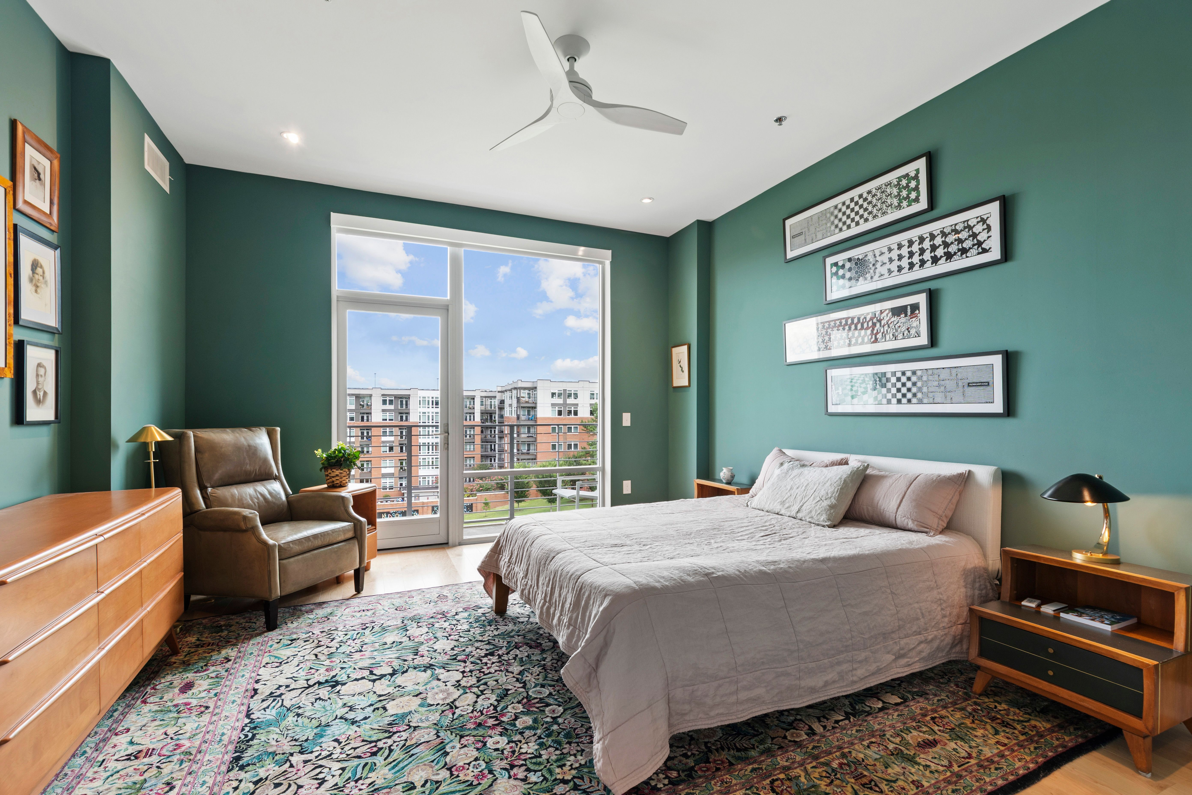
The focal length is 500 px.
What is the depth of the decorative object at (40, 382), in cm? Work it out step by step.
Edges: (37, 342), (37, 424)
Actual size ≈ 35.9 cm
Size in pixels = 424 - 342 = 82 px
Distance = focal length * actual size / size in pixels = 500 * 35.9 / 82 = 218.9 cm
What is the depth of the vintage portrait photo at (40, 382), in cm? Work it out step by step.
Edges: (36, 342), (36, 424)
Actual size ≈ 36.1 cm
Size in pixels = 424 - 342 = 82 px
Distance = focal length * actual size / size in pixels = 500 * 36.1 / 82 = 220.1 cm
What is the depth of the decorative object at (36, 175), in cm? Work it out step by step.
Edges: (13, 119), (57, 232)
Actual size ≈ 57.7 cm
Size in pixels = sqrt((57 - 13)^2 + (232 - 119)^2) = 121 px
Distance = focal length * actual size / size in pixels = 500 * 57.7 / 121 = 238.4 cm
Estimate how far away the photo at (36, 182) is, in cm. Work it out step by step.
Edges: (14, 119), (57, 232)
Actual size ≈ 57.8 cm
Size in pixels = sqrt((57 - 14)^2 + (232 - 119)^2) = 121 px
Distance = focal length * actual size / size in pixels = 500 * 57.8 / 121 = 238.8 cm
